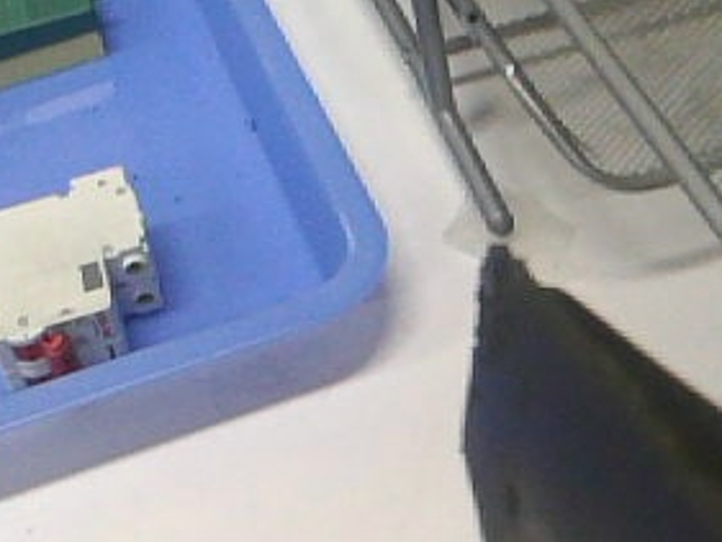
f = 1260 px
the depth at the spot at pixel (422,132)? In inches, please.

Around 20.8 inches.

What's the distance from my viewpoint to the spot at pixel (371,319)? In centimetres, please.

About 46.5 centimetres.

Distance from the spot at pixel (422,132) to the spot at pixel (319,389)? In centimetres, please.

Somewhere around 13.4 centimetres.

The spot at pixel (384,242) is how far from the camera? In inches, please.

Roughly 17.7 inches from the viewpoint.

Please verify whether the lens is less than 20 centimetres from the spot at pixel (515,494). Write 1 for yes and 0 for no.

1

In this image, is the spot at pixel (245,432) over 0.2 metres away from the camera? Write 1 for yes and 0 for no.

1

